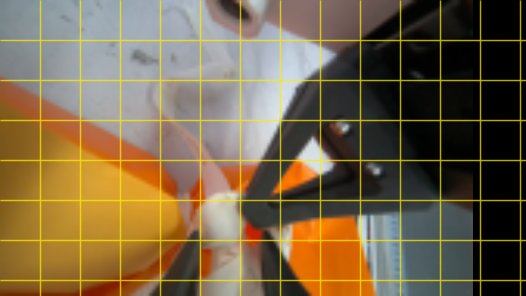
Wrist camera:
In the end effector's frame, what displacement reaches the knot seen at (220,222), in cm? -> left: 0.6, up: 1.1, forward: 0.3
